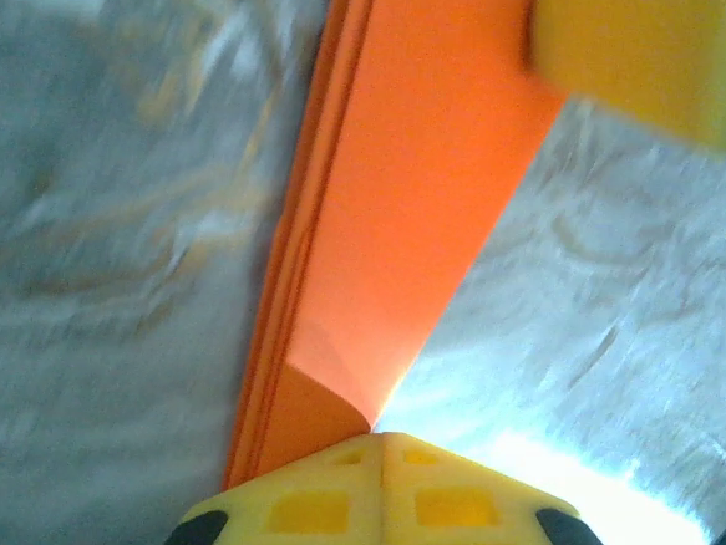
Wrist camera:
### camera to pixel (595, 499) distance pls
164 millimeters.

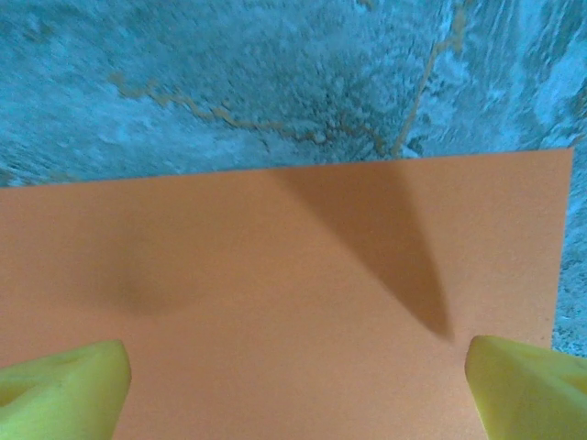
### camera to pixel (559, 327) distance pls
92 millimeters.

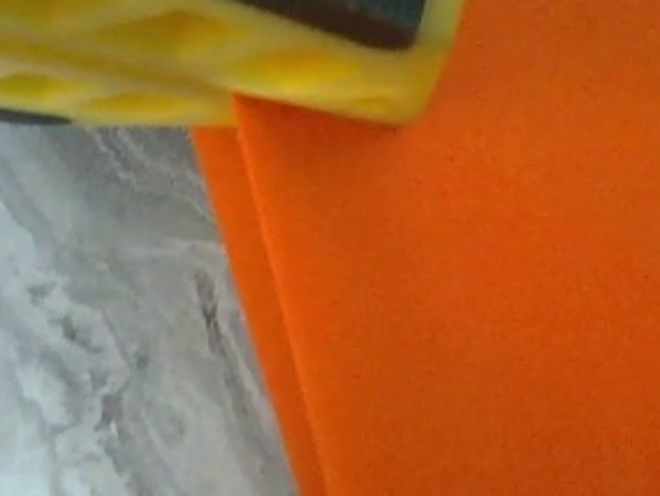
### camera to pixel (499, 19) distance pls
118 millimeters.

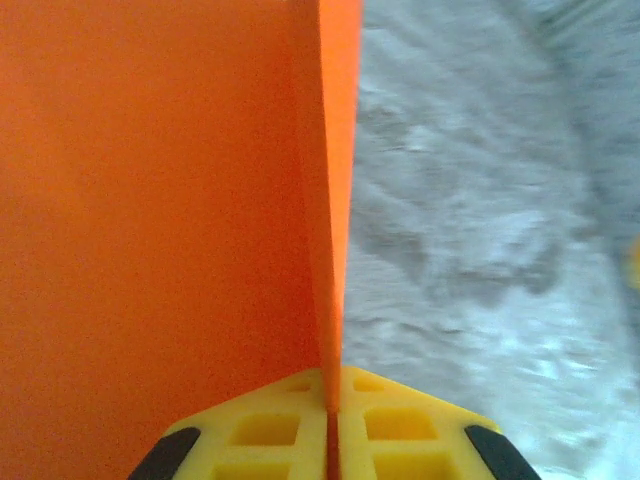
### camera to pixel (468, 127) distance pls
460 millimeters.

